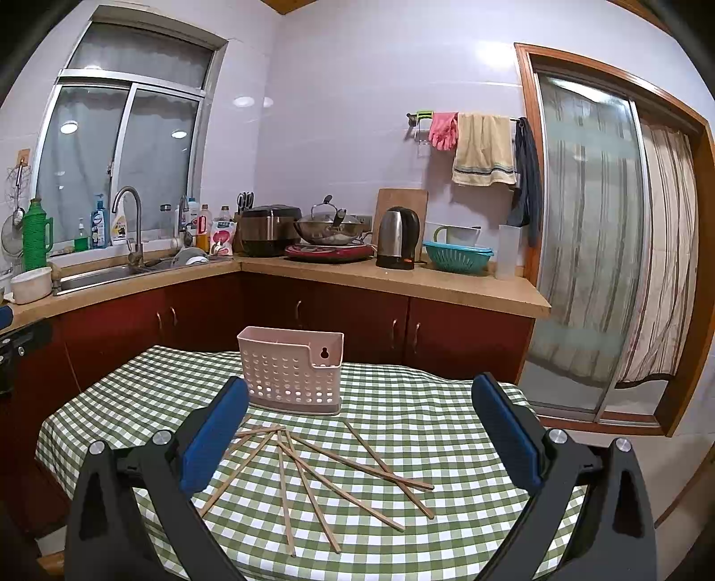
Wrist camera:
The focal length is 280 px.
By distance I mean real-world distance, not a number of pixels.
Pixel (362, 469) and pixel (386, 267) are 77cm apart.
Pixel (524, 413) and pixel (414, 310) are 72cm apart.
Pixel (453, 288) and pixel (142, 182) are 169cm apart.
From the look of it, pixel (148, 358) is 58cm from the camera.
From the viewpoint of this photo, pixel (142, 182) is 110cm away.
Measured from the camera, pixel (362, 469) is 35cm away.
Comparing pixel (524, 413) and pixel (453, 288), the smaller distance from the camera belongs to pixel (524, 413).
